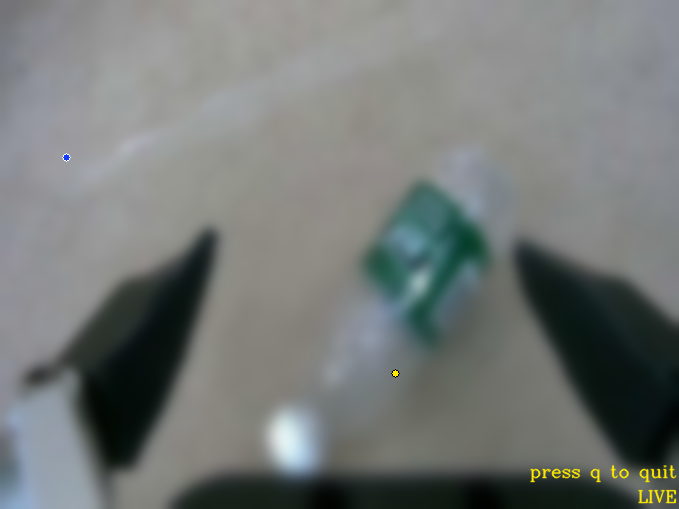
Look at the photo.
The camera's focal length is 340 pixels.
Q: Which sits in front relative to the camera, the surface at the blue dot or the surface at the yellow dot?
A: surface at the yellow dot
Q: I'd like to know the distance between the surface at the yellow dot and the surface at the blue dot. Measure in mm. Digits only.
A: 399
